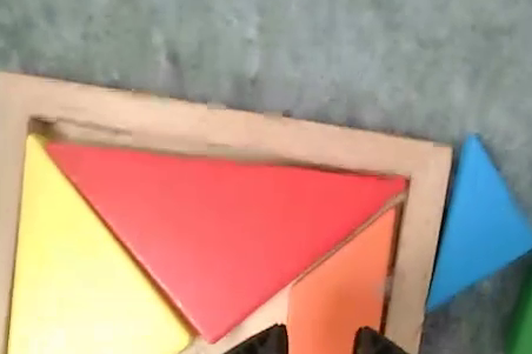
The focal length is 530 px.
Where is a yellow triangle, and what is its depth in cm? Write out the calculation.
Position in the image: (93, 327)
Edges: (10, 310), (184, 326)
Span in pixels = √((184 − 10)² + (326 − 310)²) = 175 px
True span ≈ 4.9 cm
Depth = focal length × true span ÷ span in pixels = 530 × 4.9 ÷ 175 = 14.8 cm
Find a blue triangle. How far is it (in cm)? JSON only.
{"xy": [486, 233], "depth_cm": 14.2}
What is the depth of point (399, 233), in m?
0.145
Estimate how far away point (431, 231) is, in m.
0.143
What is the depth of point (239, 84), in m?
0.150
